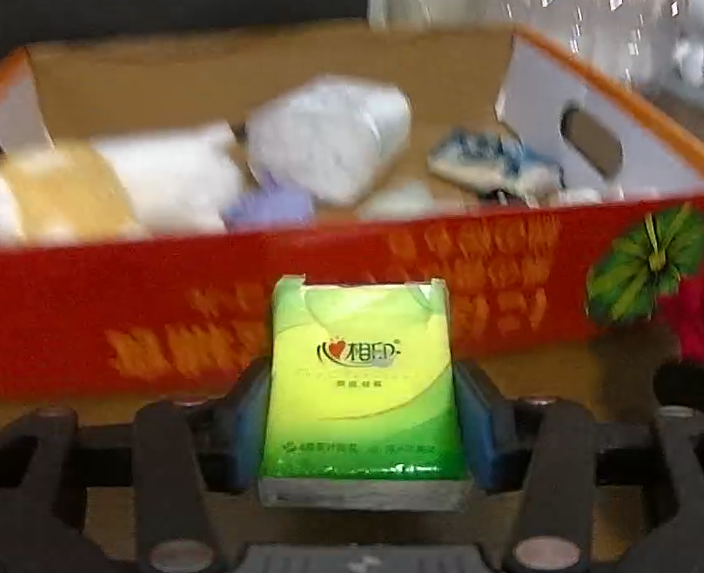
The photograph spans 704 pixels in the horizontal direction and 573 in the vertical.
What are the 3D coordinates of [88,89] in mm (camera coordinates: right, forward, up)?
(-167, 354, 120)

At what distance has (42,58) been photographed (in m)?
0.335

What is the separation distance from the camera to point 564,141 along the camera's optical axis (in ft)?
1.117

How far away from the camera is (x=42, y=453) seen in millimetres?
82

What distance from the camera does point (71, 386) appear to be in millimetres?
206

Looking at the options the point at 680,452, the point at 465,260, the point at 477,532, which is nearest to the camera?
the point at 680,452

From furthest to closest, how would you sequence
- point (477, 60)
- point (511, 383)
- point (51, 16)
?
point (477, 60) → point (51, 16) → point (511, 383)

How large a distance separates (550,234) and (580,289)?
0.109 feet

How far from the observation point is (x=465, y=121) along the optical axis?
0.415 m

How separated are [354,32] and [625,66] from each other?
0.283 meters

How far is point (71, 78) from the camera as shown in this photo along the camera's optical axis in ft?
1.139

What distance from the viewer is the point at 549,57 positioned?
0.348 metres

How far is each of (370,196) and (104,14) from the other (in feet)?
0.670

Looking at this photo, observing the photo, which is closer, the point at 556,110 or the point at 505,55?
the point at 556,110

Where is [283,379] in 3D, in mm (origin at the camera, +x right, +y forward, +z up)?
(-16, 147, -22)

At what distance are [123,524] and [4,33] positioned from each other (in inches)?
12.59

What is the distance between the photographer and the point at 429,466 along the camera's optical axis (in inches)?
5.26

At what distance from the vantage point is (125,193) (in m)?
0.246

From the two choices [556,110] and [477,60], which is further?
[477,60]

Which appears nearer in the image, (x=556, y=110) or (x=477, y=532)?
(x=477, y=532)

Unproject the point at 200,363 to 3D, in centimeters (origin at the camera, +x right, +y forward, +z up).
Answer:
(-5.1, 20.8, -2.7)

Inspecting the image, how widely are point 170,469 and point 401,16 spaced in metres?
0.422

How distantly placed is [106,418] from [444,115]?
0.985 ft
